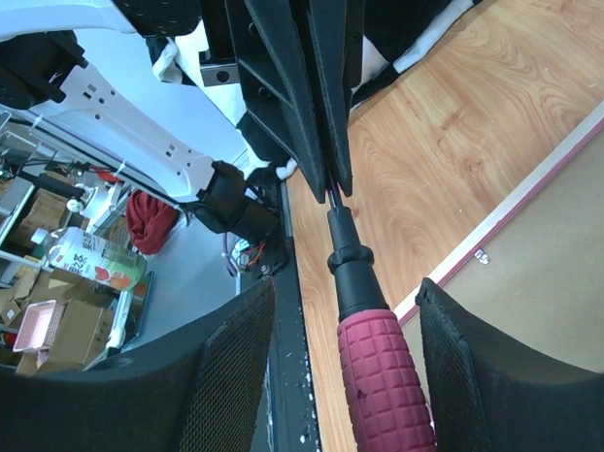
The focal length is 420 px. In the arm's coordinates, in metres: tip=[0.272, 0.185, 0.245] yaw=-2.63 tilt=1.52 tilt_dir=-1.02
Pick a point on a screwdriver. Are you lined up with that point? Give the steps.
Screwdriver: pixel (381, 373)
Spot straight below the gripper: (346, 285)
Offset right in the picture ≈ 0.022 m
Offset up in the picture ≈ -0.039 m
Picture right, in the arm's axes = (cos(yaw), sin(yaw)) = (cos(-2.63), sin(-2.63)) = (-0.872, -0.490)
Picture up, in the arm's axes = (-sin(yaw), cos(yaw)) = (0.490, -0.872)
Move = offset right × picture right + offset up × picture up = 0.022 × (-0.872, -0.490) + (-0.039) × (0.490, -0.872) = (-0.038, 0.023) m
New position = tip + move = (0.272, 0.185) + (-0.038, 0.023) = (0.234, 0.208) m
Length of the move = √((-0.038)² + 0.023²) = 0.044 m
Lined up (within 0.02 m)? 0.044 ≥ 0.02, so no
